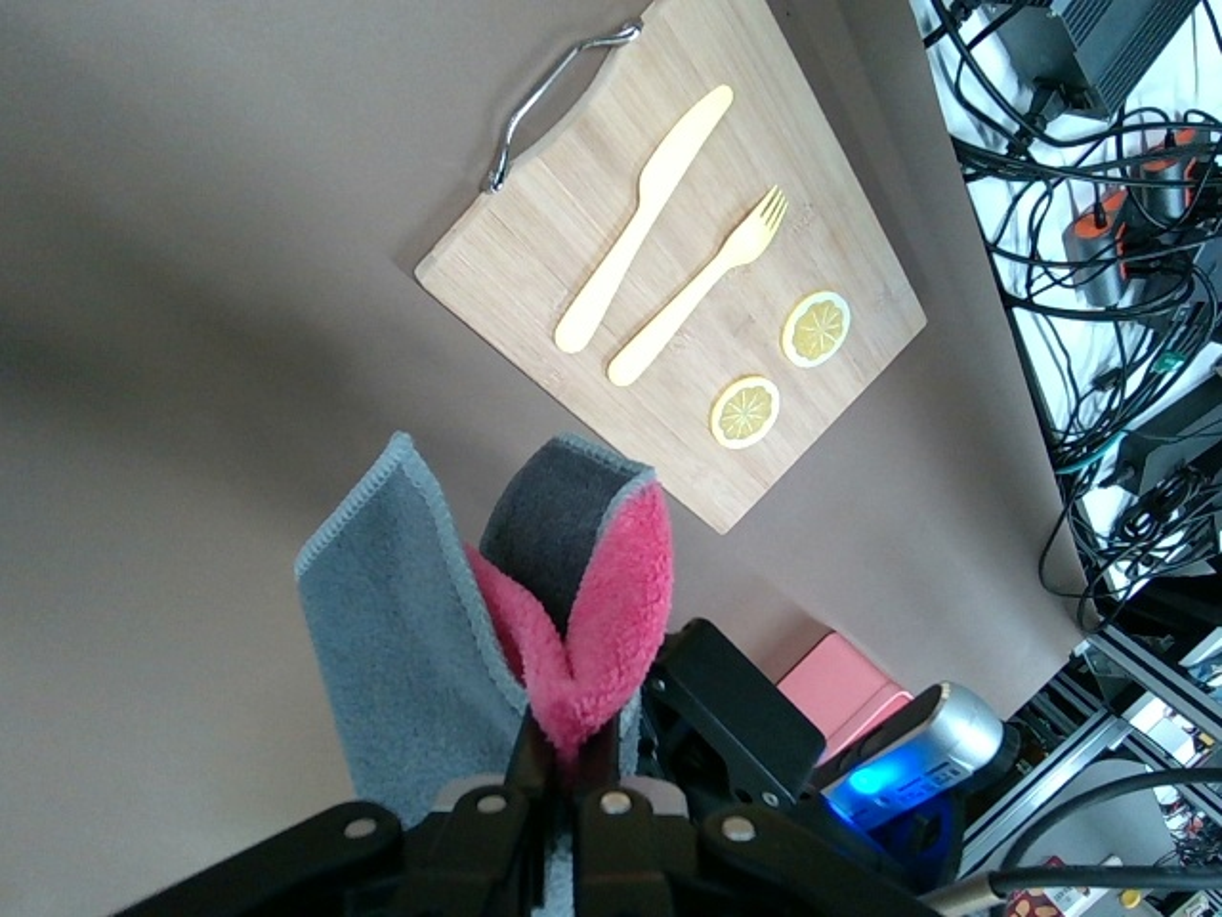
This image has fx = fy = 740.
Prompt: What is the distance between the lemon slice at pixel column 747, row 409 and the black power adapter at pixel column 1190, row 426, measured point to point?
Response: 654 mm

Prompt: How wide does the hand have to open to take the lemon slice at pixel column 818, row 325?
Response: 59 mm

